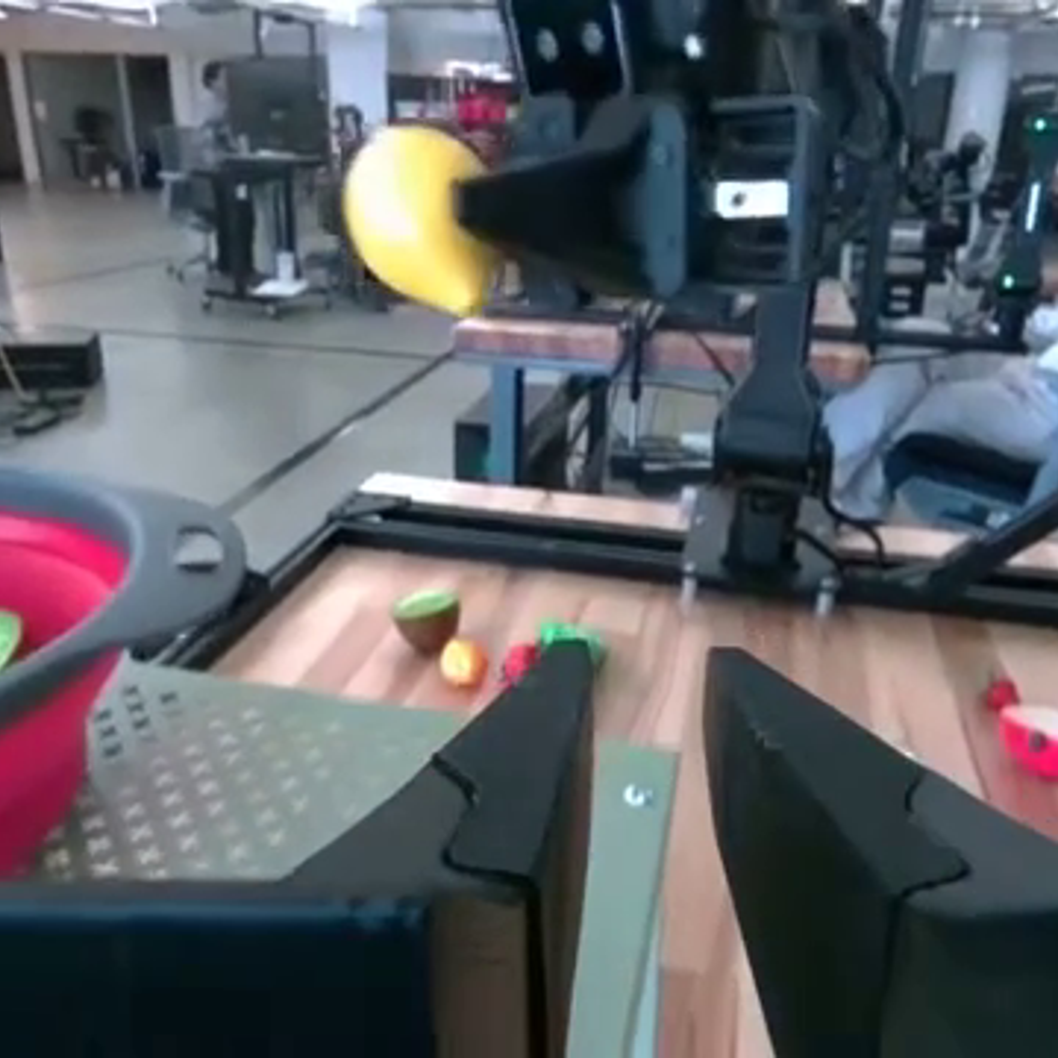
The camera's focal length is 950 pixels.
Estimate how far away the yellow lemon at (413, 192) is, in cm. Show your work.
Actual size ≈ 4.9 cm
Opposite edges: (403, 127), (432, 307)
Size in pixels = √((432 − 403)² + (307 − 127)²) = 182 px
Depth = focal length × actual size / size in pixels = 950 × 4.9 / 182 = 25.6 cm
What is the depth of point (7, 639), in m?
0.292
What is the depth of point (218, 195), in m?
5.741
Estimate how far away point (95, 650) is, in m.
0.219
